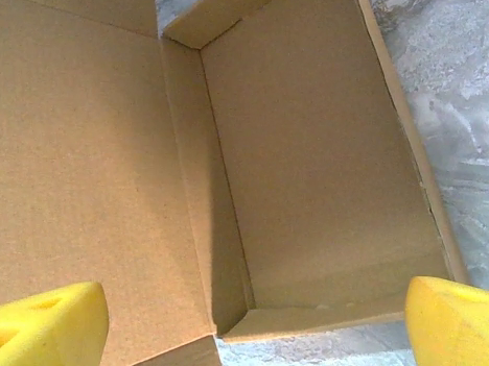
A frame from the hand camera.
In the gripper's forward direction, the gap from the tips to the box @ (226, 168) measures 20.1 cm.
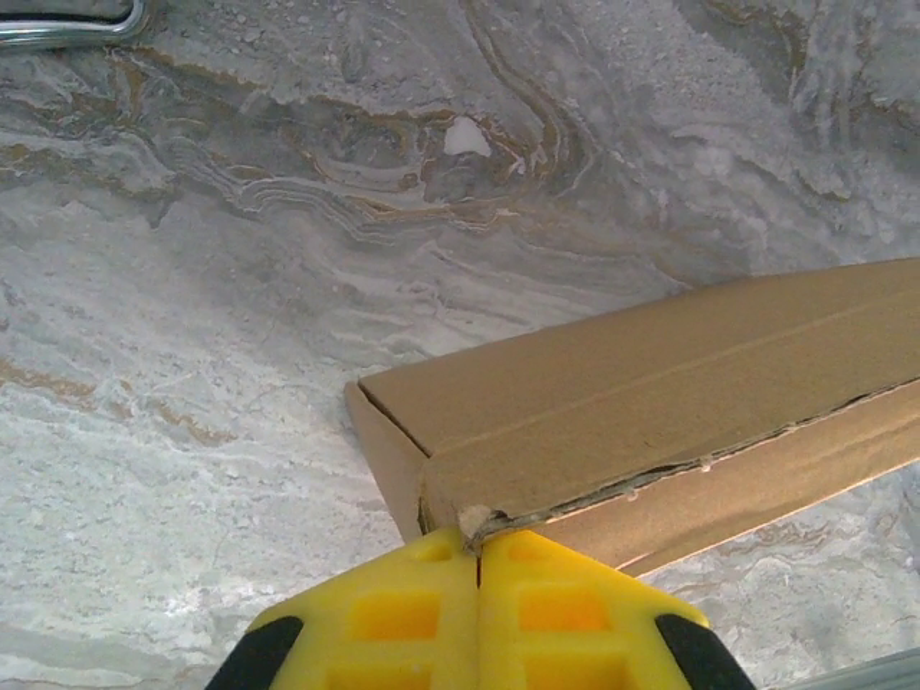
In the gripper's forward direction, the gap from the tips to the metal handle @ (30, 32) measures 15.6 cm.
